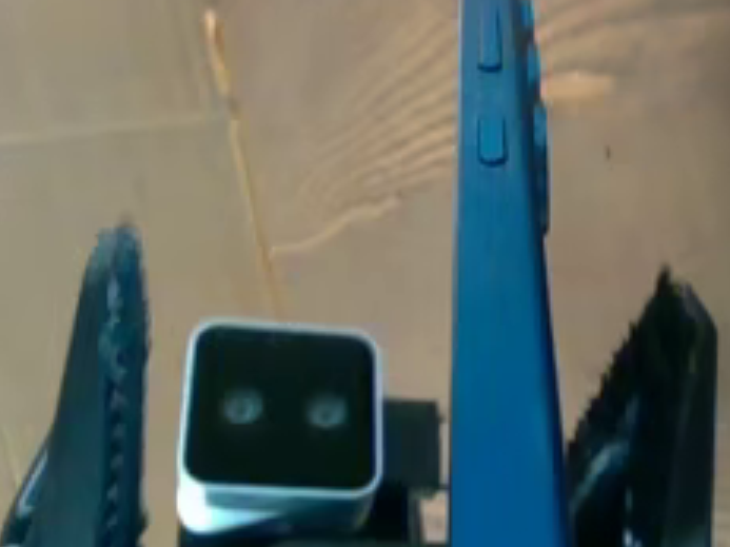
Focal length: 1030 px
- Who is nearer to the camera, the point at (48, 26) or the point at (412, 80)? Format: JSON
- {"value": "point at (412, 80)"}
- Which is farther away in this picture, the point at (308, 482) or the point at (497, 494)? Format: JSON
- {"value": "point at (308, 482)"}
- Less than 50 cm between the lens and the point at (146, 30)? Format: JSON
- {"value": false}
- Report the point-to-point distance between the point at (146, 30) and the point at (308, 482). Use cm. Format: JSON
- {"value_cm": 67.7}
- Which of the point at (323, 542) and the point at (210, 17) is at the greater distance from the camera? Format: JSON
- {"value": "point at (210, 17)"}
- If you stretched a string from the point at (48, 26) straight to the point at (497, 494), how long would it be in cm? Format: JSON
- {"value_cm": 80.0}
